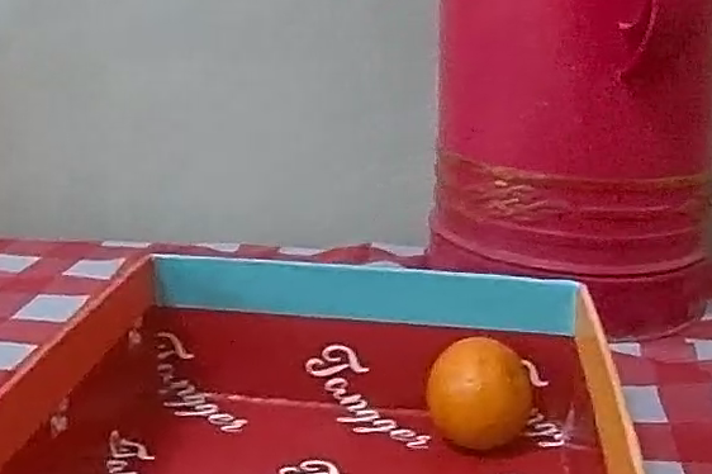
(1) Ignore everything else; how wide is the orange at <479, 389>?
A: 2 centimetres
B: 14 centimetres
C: 4 centimetres
D: 7 centimetres
Solution: C: 4 centimetres
(2) how far away is the orange at <479, 389> from the camera in this shot
A: 16 centimetres
B: 32 centimetres
Solution: B: 32 centimetres
